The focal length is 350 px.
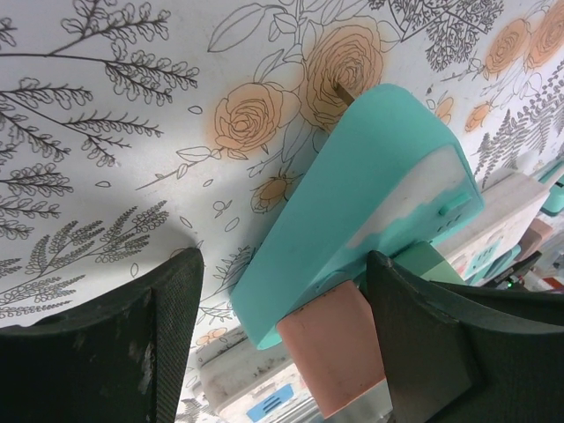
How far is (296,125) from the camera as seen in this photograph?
136mm

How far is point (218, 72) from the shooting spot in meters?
0.106

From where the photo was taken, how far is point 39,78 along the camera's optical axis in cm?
8.4

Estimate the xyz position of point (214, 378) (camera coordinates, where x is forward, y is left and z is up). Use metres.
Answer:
(0.208, 0.039, -0.101)

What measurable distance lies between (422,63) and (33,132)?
149 millimetres

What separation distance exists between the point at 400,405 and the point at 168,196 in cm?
10.2

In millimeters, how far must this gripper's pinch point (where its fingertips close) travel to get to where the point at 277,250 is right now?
3

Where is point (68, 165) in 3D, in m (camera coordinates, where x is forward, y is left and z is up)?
(0.100, 0.062, 0.014)

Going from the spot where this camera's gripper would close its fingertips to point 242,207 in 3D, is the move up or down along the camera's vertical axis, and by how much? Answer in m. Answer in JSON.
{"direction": "up", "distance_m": 0.021}

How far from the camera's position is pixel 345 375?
138mm

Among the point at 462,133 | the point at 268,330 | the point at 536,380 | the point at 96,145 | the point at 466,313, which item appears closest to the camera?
the point at 536,380

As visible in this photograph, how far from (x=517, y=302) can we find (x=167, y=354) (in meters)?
0.135

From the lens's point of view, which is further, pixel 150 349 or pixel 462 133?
pixel 462 133

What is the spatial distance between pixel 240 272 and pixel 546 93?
0.237 m

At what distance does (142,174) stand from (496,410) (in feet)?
0.363

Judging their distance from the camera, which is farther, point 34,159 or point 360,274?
point 360,274

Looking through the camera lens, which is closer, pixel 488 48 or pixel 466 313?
pixel 466 313

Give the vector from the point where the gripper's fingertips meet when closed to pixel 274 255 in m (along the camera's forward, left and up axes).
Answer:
(0.000, 0.003, 0.000)

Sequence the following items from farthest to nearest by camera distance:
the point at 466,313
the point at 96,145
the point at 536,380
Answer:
the point at 96,145
the point at 466,313
the point at 536,380

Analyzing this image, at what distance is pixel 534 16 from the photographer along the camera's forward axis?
17.2 centimetres

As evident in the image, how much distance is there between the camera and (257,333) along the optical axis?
0.163 metres

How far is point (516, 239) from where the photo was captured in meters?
0.315

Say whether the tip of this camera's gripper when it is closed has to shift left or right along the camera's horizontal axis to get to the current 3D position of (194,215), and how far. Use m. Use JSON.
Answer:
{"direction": "left", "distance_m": 0.035}

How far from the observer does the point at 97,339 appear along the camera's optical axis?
6.6 centimetres

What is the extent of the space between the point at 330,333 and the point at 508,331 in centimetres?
9.4

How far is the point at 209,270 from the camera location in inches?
6.44

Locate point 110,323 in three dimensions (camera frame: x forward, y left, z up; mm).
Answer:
(71, 35, -23)
